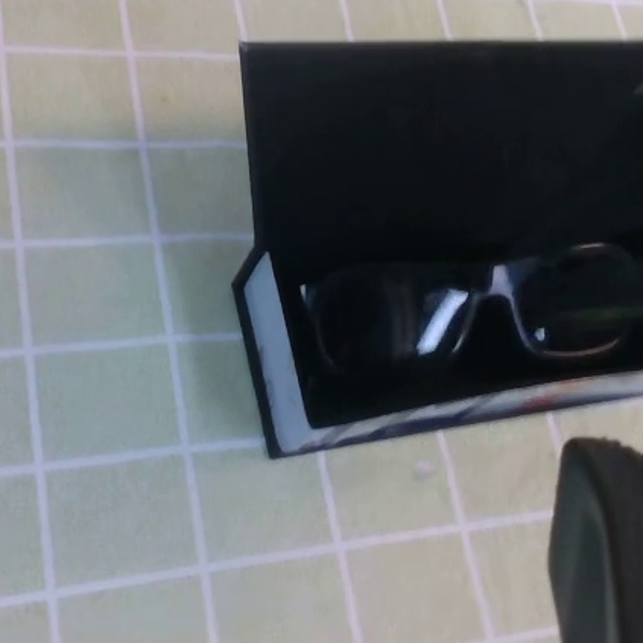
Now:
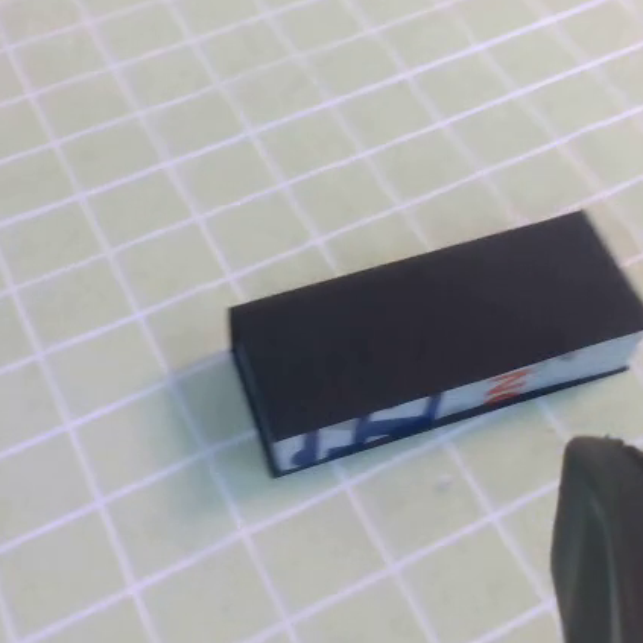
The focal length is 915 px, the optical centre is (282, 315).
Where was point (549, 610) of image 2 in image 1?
out of view
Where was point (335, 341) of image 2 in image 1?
[373, 275]
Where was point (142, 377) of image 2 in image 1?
[125, 225]
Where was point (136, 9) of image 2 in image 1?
out of view
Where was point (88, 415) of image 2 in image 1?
[49, 247]
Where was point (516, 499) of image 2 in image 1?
[492, 515]
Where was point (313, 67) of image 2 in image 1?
out of view
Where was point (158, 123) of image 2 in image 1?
out of view
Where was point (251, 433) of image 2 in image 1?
[231, 339]
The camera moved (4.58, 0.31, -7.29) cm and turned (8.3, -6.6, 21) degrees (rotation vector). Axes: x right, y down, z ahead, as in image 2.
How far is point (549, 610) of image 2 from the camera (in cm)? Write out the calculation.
Match in image 1: out of view, so can't triangulate
Depth by eye ≈ 36.1 cm
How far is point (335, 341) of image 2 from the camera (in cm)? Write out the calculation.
Match in image 1: (373, 275)
Lens distortion: small
Without the rotation = (373, 275) rotated by (-8.3, 6.6, -21) degrees = (483, 355)
Shift in x = 483 − 335 = 148 px
Pixels from centre = 483 − 282 = 201 px
Depth = (focal length × move right − pixels from centre × move ahead) / shift = (915 × 4.58 − 201 × (-7.29)) / 148 = (4190.7 − (-1465.29)) / 148 = 5655.99 / 148 = 38.2 cm
